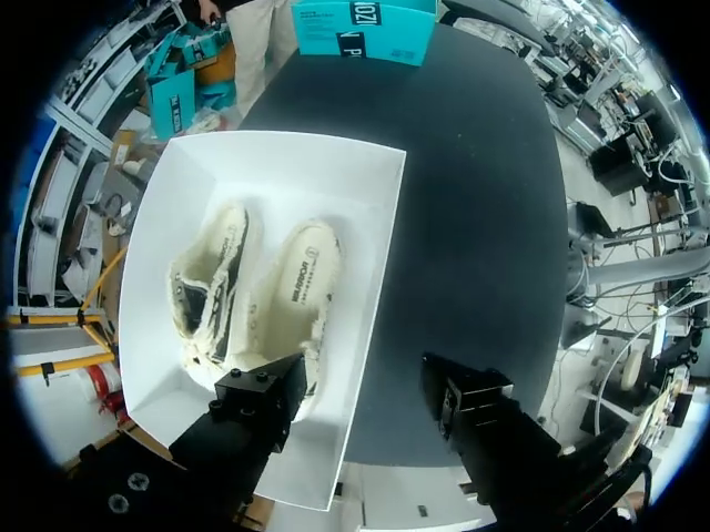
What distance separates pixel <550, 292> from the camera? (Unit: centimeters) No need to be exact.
32cm
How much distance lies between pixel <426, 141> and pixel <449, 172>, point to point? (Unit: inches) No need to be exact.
3in
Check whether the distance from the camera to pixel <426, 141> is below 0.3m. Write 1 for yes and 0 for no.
0
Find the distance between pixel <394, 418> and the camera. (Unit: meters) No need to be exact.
0.28m
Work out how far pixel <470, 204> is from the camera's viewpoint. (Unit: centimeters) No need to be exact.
37cm
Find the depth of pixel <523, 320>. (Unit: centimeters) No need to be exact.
31cm
